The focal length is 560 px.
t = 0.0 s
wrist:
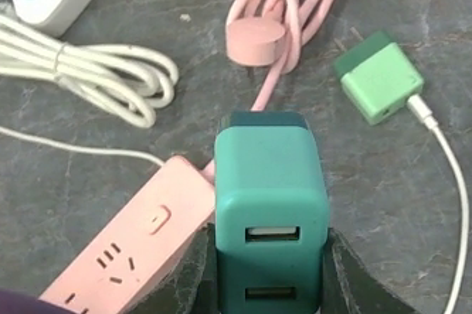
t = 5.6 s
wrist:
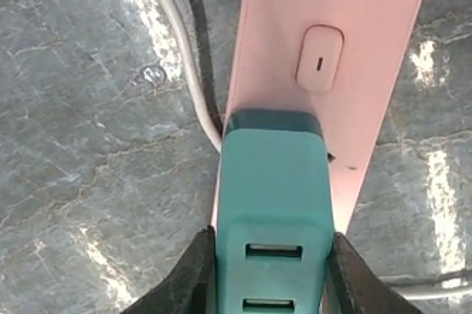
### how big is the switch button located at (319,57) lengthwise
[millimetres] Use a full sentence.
Physically, the switch button located at (319,57) is about 17 millimeters in length.

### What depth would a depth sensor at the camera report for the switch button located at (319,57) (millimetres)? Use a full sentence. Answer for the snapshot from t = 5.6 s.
The range from the camera to the switch button located at (319,57) is 139 millimeters.

